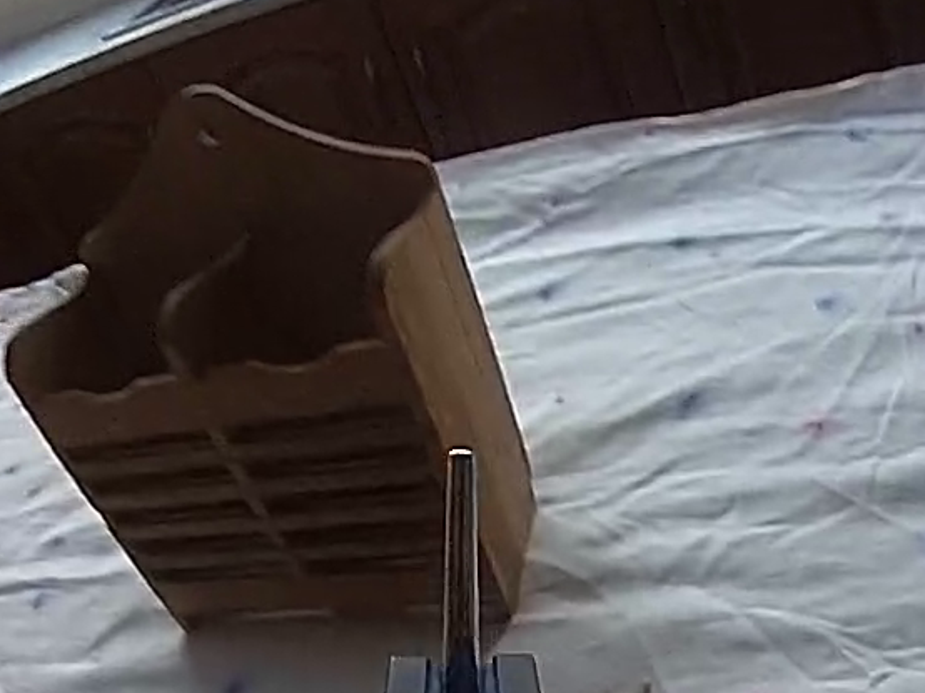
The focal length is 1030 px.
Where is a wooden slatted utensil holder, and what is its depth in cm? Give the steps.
Pixel: (291, 264)
Edge pixels: (257, 110), (275, 612)
Apparent span = sqrt((275 - 257)**2 + (612 - 110)**2) = 502 px
Real span ~ 18.1 cm
Distance from the camera = focal length * real span / apparent span = 1030 * 18.1 / 502 = 37.1 cm
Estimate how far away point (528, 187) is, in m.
0.592
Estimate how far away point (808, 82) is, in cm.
127.2
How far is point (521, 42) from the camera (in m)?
1.292
